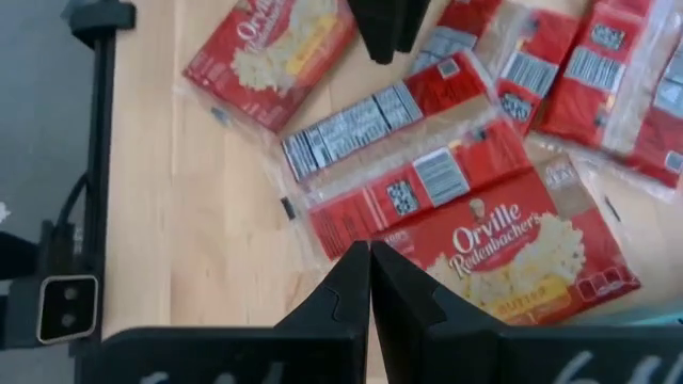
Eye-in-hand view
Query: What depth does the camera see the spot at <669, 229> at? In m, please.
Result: 0.24 meters.
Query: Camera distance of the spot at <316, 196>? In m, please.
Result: 0.27 meters.
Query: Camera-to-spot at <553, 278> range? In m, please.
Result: 0.24 meters.
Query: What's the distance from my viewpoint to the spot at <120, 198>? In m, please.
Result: 0.28 meters.
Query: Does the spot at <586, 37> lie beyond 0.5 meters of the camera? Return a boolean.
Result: False
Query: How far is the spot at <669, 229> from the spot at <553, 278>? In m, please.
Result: 0.10 meters.
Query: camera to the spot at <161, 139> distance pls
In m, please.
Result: 0.29 meters.
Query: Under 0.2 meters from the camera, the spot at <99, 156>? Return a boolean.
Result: False
